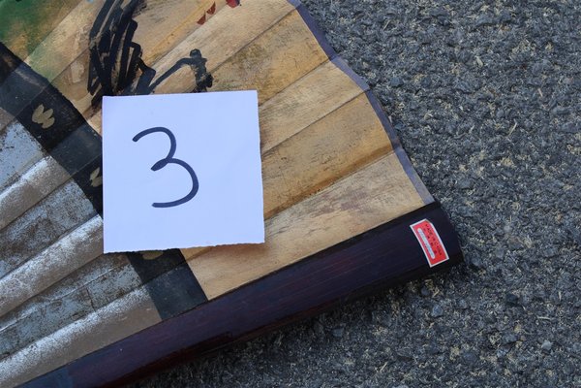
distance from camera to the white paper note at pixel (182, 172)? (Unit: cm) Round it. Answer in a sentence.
Looking through the camera, the white paper note at pixel (182, 172) is about 60 cm away.
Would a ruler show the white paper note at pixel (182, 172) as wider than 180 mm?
No.
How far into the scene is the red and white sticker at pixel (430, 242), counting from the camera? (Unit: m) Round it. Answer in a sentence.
In camera coordinates, the red and white sticker at pixel (430, 242) has a depth of 0.57 m.
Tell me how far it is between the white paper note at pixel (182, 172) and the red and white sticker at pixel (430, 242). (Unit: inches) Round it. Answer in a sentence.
In the real scene, the white paper note at pixel (182, 172) and the red and white sticker at pixel (430, 242) are separated by 6 in, point to point.
